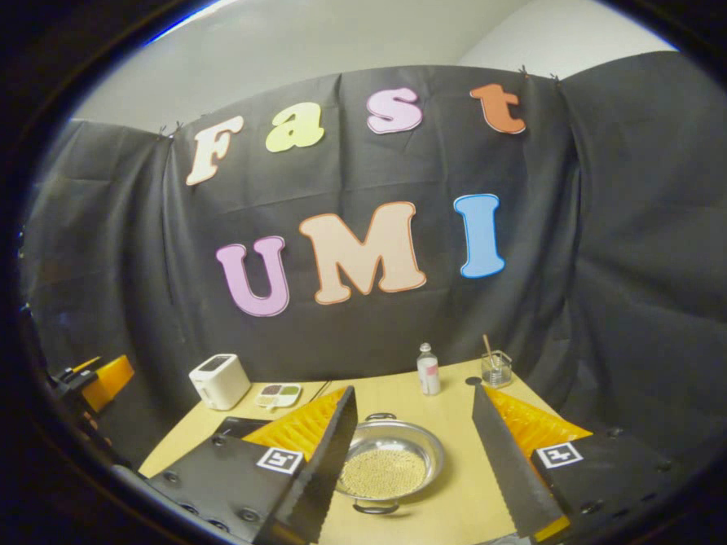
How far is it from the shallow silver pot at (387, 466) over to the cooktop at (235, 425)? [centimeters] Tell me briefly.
~43.1 cm

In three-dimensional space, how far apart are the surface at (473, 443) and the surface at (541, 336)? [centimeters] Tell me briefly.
Roughly 71.3 cm in a straight line.

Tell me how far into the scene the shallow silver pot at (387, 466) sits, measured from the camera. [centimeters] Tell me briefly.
That's 41.4 cm.

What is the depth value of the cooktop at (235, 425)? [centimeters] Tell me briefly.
54.4 cm or so.

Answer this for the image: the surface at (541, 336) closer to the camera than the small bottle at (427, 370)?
No

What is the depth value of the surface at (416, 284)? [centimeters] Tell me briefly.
It's about 85.9 cm away.

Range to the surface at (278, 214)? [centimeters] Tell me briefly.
It's roughly 85.6 cm from the lens.

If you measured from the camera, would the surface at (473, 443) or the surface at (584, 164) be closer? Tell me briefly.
The closer one is the surface at (473, 443).

